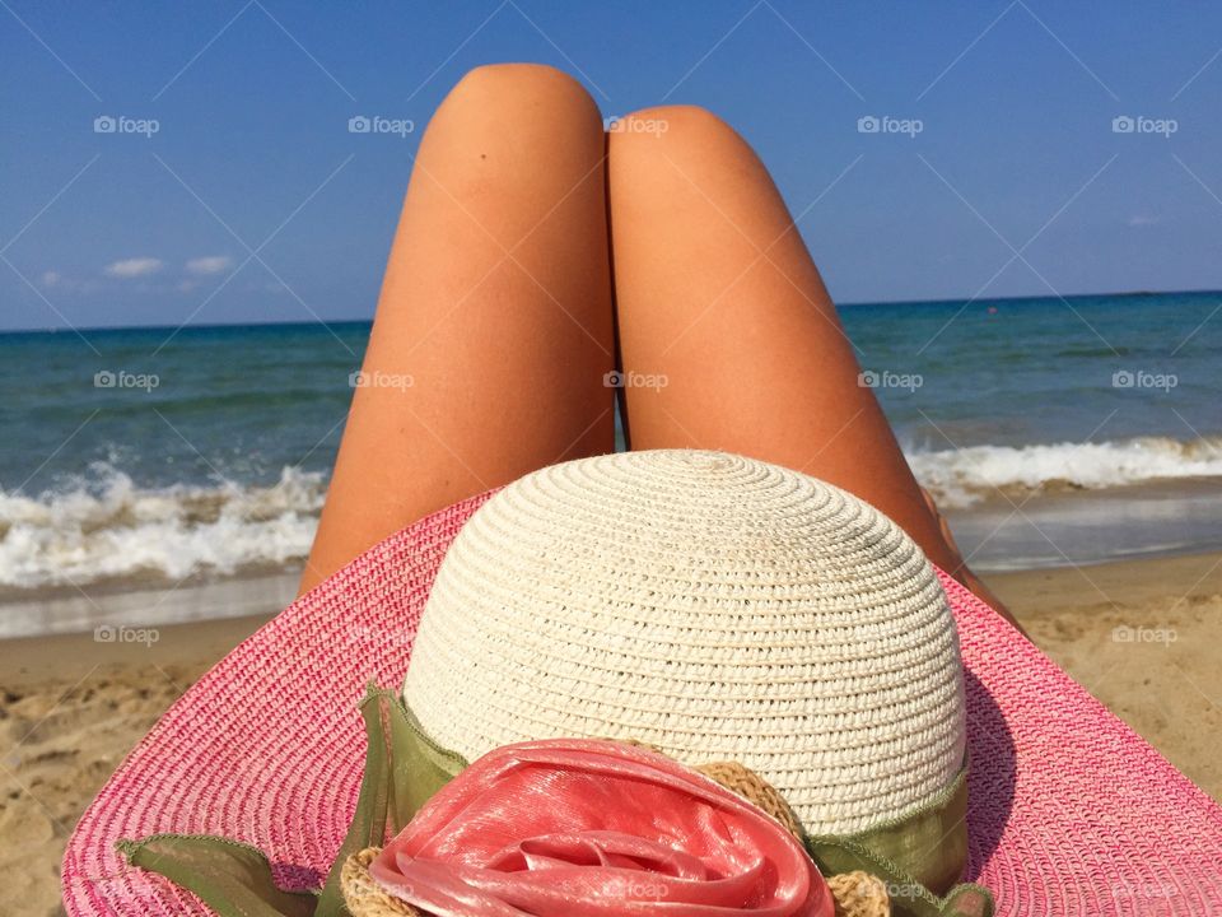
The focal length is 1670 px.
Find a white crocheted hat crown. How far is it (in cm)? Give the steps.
Pixel: (702, 629)
Opposite edges: (438, 580), (961, 679)
Apparent size = sqrt((961 - 438)**2 + (679 - 580)**2) = 532 px
Physical size ~ 17.5 cm
Distance = focal length * physical size / apparent size = 1670 * 17.5 / 532 = 54.9 cm
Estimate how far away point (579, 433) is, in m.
0.768
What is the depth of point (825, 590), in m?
0.551
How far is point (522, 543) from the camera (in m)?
0.560
